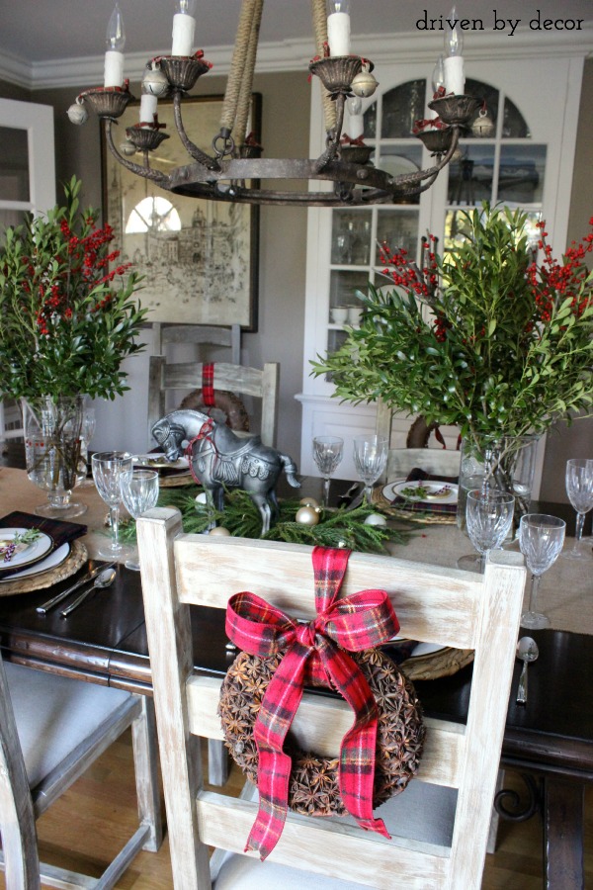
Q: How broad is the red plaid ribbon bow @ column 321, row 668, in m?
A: Roughly 0.19 m
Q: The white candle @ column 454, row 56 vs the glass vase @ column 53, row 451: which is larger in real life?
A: The glass vase
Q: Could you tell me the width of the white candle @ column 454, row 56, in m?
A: Roughly 0.04 m
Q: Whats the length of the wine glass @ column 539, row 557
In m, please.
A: Roughly 0.20 m
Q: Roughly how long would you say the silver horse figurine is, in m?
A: Roughly 0.31 m
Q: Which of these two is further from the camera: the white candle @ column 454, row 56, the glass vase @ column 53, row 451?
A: The glass vase
